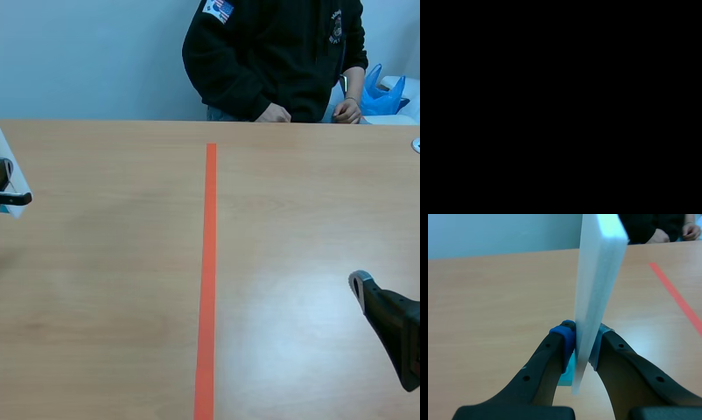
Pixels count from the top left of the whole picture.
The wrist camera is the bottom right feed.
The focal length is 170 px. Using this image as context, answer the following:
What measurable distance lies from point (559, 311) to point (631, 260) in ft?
0.77

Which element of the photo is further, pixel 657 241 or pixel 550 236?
pixel 550 236

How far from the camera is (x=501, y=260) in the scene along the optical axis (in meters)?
0.42

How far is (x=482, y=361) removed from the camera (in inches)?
10.37

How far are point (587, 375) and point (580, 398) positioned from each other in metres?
0.03

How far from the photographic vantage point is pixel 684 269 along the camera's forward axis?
386 millimetres

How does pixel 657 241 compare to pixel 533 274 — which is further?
pixel 657 241

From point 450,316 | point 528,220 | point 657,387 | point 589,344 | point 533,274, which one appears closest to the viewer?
point 657,387

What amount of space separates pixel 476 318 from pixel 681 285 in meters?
0.42

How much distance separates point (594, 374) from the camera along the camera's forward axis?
0.25 meters

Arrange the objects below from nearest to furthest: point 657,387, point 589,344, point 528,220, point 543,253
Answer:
point 657,387 < point 589,344 < point 543,253 < point 528,220

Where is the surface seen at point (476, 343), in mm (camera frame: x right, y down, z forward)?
(-151, 39, 283)

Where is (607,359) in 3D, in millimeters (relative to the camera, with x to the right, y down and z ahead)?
(24, 23, 96)

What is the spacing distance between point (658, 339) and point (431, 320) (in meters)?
0.41

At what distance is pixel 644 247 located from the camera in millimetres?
444

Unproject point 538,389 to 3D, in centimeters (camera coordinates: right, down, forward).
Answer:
(-1.1, 2.7, 6.4)

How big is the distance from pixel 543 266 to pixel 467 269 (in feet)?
0.60

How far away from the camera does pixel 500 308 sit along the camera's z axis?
1.072ft

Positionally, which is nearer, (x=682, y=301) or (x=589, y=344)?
(x=589, y=344)

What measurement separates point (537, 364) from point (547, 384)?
0.01 meters

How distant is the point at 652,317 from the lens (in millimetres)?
307

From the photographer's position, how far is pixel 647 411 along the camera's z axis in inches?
1.74

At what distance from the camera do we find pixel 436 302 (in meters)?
0.34
